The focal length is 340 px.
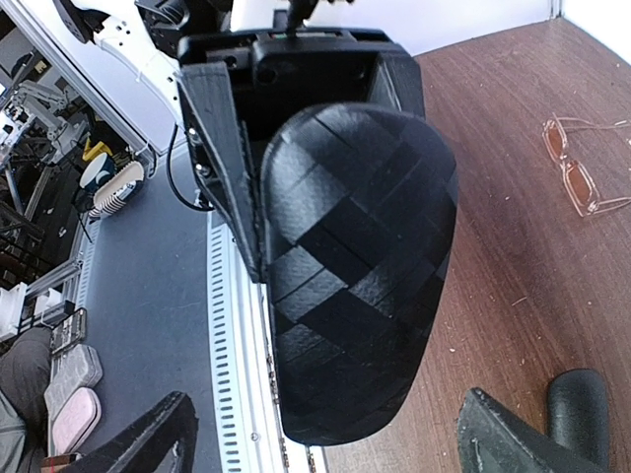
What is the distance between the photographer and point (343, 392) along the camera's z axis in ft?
0.374

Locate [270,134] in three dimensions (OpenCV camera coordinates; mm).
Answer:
(-23, -46, 150)

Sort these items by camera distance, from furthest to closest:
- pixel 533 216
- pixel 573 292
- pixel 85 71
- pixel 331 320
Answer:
pixel 85 71, pixel 533 216, pixel 573 292, pixel 331 320

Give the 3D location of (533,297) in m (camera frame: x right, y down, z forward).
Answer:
(0.225, 0.066, 0.299)

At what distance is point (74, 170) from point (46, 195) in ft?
1.482

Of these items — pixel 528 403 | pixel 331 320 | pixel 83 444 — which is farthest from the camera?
pixel 83 444

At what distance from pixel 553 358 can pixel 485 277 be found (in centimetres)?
11.6

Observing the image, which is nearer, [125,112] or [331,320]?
[331,320]

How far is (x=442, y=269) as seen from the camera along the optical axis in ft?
0.331

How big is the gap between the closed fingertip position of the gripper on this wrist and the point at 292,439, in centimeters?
6.3

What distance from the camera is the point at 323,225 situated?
0.085 meters

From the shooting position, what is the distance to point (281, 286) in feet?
0.303

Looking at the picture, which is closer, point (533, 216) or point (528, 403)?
point (528, 403)

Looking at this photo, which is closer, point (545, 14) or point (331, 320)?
point (331, 320)

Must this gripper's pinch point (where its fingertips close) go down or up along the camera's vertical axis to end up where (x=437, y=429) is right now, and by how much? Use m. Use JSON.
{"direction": "down", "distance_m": 0.134}

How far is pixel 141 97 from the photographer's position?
1.916 feet

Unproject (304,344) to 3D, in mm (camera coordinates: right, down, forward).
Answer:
(-5, 34, 101)

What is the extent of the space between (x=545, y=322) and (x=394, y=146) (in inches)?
12.25

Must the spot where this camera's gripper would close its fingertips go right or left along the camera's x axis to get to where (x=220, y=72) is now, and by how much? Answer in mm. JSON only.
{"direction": "left", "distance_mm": 37}

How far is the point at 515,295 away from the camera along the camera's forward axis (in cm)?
30.9

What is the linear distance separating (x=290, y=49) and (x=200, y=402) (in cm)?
40.6

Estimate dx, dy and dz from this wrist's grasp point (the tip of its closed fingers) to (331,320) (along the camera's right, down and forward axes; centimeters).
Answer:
(0.2, -2.9, 0.5)

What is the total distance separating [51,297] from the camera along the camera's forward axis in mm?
592

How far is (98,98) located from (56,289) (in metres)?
0.462

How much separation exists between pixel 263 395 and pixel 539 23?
33.21 inches

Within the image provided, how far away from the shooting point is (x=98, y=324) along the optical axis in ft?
1.676

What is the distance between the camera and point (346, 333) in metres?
0.100
